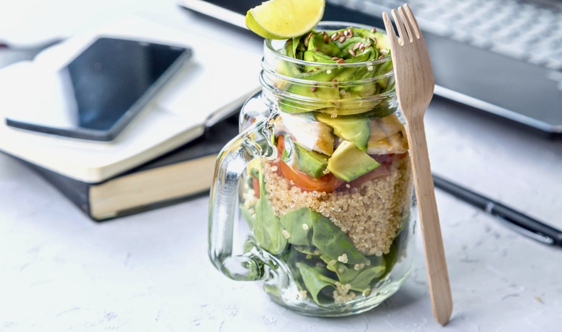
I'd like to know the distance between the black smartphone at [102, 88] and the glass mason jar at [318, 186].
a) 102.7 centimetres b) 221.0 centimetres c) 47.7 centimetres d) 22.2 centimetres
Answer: d
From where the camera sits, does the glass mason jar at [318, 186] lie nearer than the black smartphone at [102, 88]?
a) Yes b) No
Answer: a
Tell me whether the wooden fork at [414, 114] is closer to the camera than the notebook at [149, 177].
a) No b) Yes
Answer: b
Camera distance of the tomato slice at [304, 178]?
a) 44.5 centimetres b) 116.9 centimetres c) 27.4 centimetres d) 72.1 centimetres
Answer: a
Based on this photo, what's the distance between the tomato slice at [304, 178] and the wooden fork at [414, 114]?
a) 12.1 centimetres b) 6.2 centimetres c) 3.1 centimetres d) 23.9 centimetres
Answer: b
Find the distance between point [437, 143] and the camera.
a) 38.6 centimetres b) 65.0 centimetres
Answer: b
